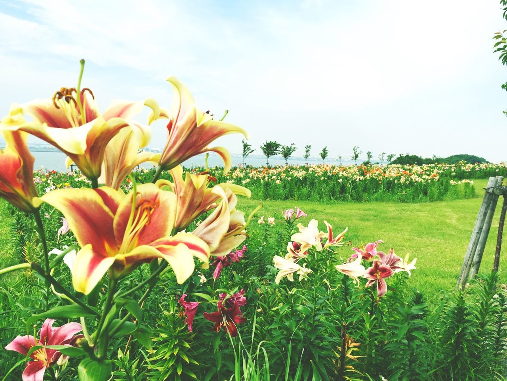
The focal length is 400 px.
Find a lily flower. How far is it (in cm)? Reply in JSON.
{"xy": [124, 232], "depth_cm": 48.4}
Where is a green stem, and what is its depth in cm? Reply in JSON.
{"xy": [45, 252], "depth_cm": 49.3}
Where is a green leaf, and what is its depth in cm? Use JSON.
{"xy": [61, 313], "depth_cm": 49.1}
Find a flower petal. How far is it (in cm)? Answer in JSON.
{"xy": [90, 269], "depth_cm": 42.0}
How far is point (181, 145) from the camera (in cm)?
54.9
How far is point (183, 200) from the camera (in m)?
0.569
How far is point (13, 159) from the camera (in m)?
0.493
